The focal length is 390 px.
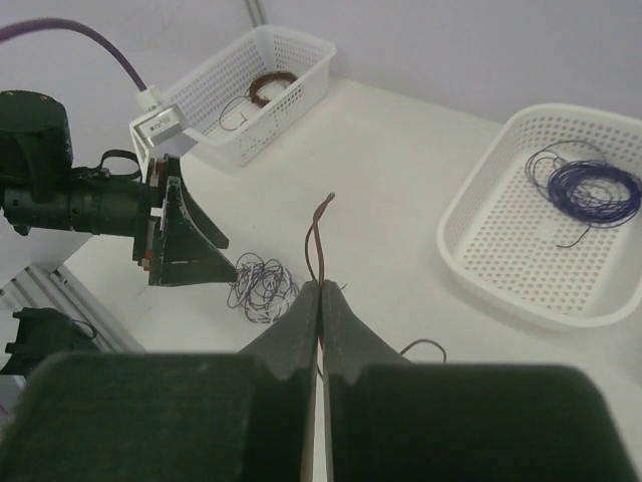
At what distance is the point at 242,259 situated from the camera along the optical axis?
2.225ft

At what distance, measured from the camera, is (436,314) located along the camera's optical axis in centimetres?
55.4

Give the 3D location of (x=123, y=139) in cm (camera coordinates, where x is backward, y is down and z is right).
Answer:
(-81.8, -22.5, -41.7)

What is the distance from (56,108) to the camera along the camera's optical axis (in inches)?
12.14

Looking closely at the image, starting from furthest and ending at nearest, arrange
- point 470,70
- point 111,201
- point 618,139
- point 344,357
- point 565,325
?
1. point 470,70
2. point 618,139
3. point 565,325
4. point 111,201
5. point 344,357

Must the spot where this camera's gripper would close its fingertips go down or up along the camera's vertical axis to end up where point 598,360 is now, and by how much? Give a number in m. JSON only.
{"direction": "down", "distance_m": 0.125}

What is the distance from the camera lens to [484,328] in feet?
1.738

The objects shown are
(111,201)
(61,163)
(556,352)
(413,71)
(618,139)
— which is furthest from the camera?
(413,71)

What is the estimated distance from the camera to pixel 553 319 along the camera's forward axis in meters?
0.439

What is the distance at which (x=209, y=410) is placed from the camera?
0.031m

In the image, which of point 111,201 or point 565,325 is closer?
point 111,201

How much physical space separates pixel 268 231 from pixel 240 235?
0.175 ft

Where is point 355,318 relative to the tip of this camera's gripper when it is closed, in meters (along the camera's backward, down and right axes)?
(0.047, 0.001, 0.010)

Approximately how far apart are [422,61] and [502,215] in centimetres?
33.8

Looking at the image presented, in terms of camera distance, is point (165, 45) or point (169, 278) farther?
point (165, 45)

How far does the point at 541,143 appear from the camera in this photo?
25.58 inches

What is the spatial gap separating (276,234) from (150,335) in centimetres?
26.5

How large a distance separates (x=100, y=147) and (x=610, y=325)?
0.923 m

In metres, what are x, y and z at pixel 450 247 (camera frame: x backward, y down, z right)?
(-0.568, 0.002, 0.187)

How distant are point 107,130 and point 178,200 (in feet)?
1.879

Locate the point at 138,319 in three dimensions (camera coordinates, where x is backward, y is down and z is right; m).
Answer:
(-0.654, 0.124, -0.308)

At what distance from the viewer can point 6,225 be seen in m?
0.719

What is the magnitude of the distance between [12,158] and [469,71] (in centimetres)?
68.1

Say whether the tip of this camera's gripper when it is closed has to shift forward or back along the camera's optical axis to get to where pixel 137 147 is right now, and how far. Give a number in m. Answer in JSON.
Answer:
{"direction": "forward", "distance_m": 0.203}

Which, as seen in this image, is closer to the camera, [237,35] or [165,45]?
[165,45]

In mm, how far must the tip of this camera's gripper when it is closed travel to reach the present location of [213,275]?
262

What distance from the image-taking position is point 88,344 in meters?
0.610
